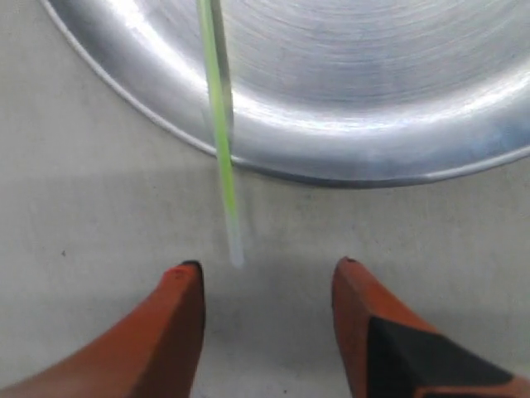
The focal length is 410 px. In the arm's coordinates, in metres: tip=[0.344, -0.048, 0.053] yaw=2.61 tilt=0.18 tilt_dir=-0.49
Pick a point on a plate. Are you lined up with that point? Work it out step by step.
Plate: at (310, 115)
Spot straight below the gripper: (285, 230)
Offset right in the picture ≈ 0.007 m
Offset up in the picture ≈ 0.044 m
Picture right, in the arm's axes = (cos(yaw), sin(yaw)) = (cos(2.61), sin(2.61)) = (-0.862, 0.507)
Picture up, in the arm's axes = (-sin(yaw), cos(yaw)) = (-0.507, -0.862)
Move = offset right · picture right + offset up · picture up = 0.007 · (-0.862, 0.507) + 0.044 · (-0.507, -0.862) = (-0.028, -0.034) m
New position = tip + move = (0.344, -0.048) + (-0.028, -0.034) = (0.316, -0.082) m
Distance to move = √((-0.028)² + (-0.034)²) = 0.044 m
Lined up (within 0.02 m)? 0.044 ≥ 0.02, so no
